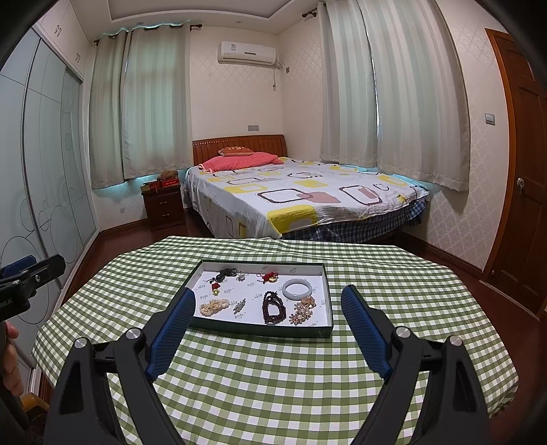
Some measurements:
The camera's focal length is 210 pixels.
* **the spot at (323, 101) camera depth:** 1.92 m
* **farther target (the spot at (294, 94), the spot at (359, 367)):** The spot at (294, 94)
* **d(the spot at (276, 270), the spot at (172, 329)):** 0.46 m
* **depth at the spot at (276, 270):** 0.54 m
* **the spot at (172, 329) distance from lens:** 0.08 m
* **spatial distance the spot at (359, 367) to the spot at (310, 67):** 2.96 m
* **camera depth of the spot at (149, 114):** 1.91 m
